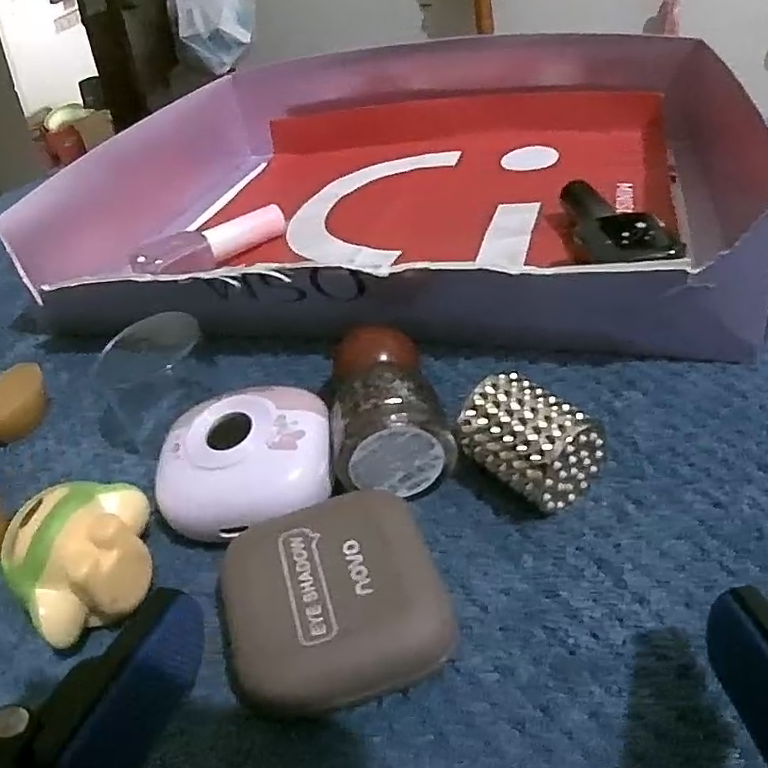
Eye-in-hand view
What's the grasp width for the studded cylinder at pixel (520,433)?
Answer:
24 millimetres
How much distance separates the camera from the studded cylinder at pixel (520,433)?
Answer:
145 millimetres
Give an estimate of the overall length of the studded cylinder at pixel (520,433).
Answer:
37 millimetres
